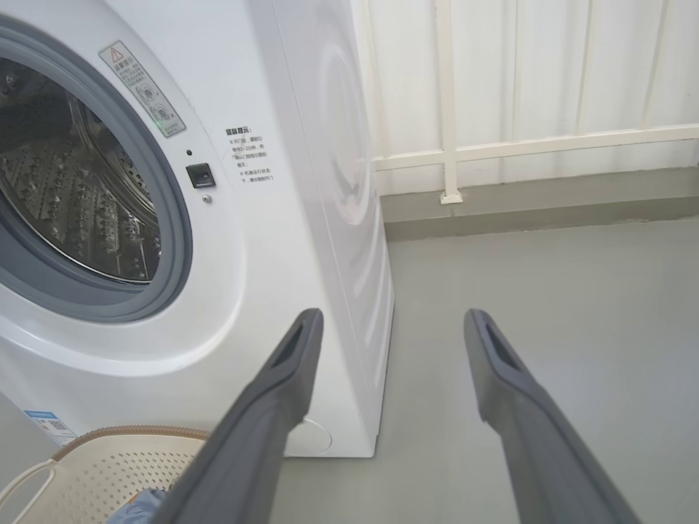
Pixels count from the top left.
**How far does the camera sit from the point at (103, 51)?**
30.5 centimeters

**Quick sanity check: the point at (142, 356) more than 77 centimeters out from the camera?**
nope

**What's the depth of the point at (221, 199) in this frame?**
35.5 centimeters

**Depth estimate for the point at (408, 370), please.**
66.8 centimeters

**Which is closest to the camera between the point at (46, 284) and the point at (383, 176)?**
the point at (46, 284)

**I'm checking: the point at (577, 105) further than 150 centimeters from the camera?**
nope

